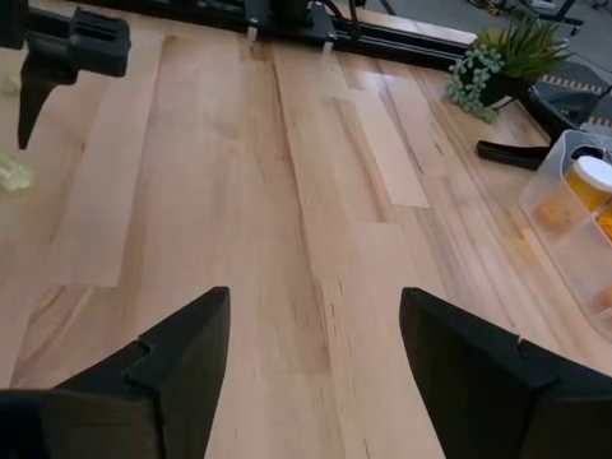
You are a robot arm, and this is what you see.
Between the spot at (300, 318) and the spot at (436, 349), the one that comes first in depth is the spot at (436, 349).
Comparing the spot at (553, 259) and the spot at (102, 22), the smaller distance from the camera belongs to the spot at (102, 22).
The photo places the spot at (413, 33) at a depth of 26.2 inches.
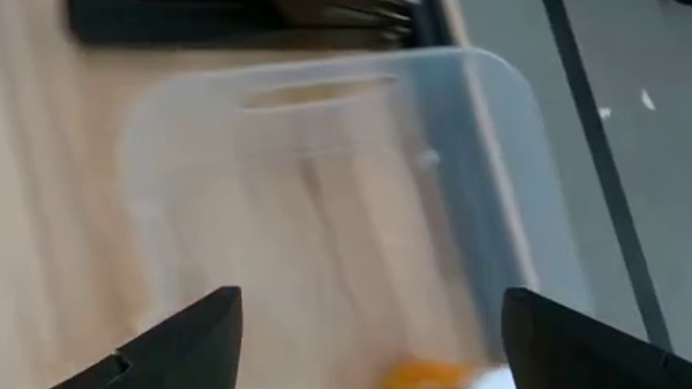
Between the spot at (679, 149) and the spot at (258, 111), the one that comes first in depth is the spot at (258, 111).
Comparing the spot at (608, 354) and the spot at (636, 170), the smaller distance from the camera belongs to the spot at (608, 354).
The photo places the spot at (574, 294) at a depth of 10.8 inches.
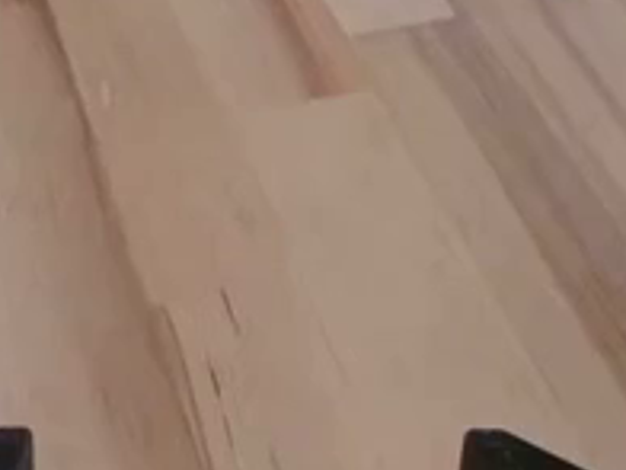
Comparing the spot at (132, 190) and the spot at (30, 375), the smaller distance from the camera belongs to the spot at (30, 375).
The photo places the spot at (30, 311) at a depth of 10.7 inches.
